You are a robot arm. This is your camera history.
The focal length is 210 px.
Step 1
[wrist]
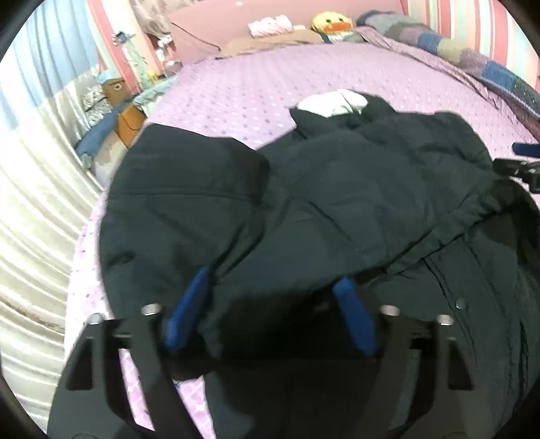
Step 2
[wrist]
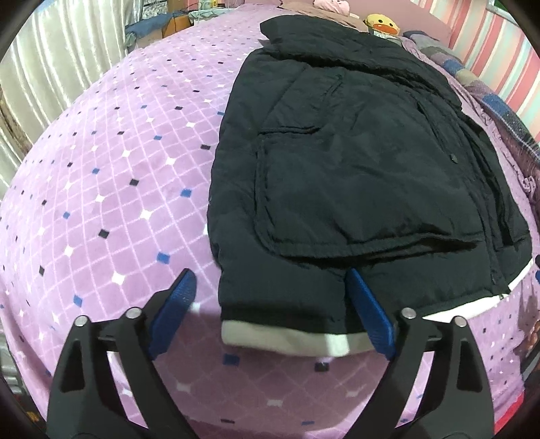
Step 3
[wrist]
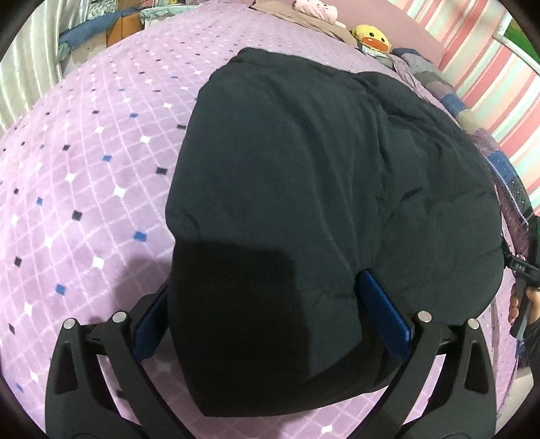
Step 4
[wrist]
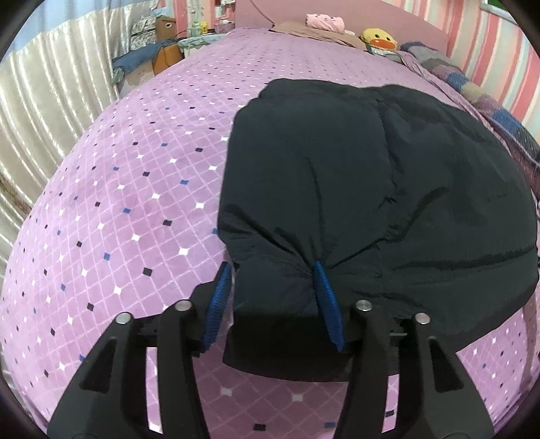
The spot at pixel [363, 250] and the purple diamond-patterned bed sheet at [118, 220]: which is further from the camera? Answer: The purple diamond-patterned bed sheet at [118, 220].
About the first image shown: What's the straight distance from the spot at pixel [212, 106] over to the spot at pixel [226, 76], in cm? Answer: 33.5 centimetres.
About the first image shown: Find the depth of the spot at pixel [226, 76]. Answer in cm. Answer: 73.1 centimetres.
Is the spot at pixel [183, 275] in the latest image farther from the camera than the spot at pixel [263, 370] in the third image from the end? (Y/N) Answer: Y.
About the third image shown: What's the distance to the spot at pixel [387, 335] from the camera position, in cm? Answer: 6.8 centimetres.
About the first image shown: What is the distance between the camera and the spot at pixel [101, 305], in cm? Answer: 22.1 centimetres.
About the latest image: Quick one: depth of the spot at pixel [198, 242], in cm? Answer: 17.8 centimetres.
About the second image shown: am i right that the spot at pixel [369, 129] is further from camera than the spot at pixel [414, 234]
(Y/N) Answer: Y.
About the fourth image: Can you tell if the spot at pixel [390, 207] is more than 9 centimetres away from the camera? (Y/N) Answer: Y.
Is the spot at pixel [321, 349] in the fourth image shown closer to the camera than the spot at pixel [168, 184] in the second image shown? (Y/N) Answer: Y.
